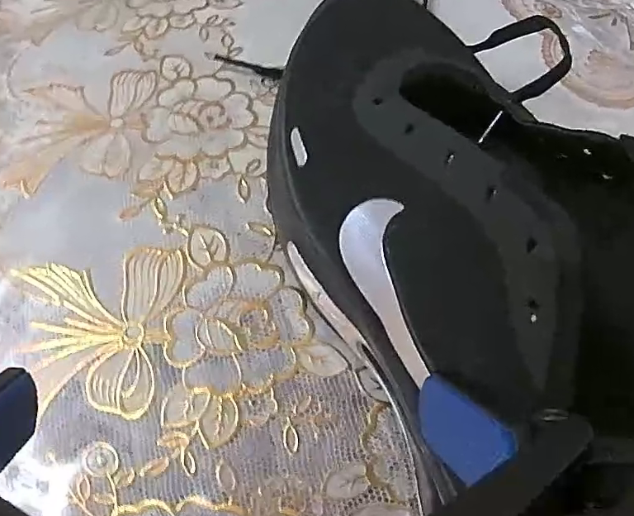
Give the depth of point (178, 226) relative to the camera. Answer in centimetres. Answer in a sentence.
Along the camera's viewing axis, point (178, 226) is 26.7 centimetres out.

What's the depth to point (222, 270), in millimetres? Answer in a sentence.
From the viewpoint of this photo, point (222, 270) is 258 millimetres away.

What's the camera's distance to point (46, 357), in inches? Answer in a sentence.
The z-distance from the camera to point (46, 357) is 9.1 inches.

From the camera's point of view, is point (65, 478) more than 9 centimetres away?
Yes

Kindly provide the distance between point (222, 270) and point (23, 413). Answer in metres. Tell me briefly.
Straight-line distance, point (222, 270) to point (23, 413): 0.143 metres.

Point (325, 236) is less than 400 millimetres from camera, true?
Yes

